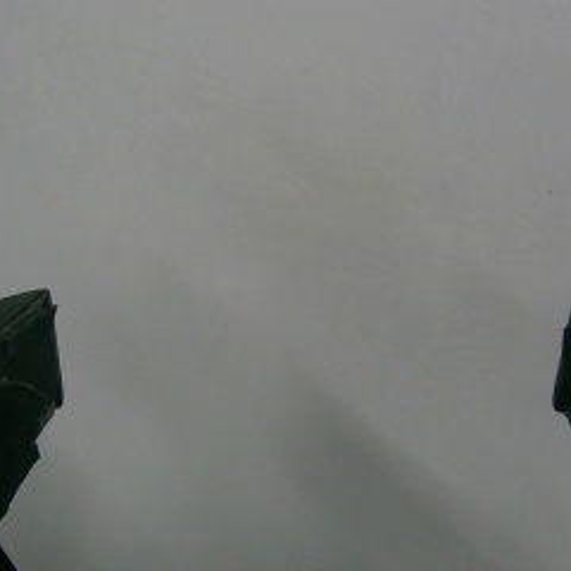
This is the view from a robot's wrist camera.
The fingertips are 5cm off the tabletop.
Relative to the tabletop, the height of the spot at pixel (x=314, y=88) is 0cm.
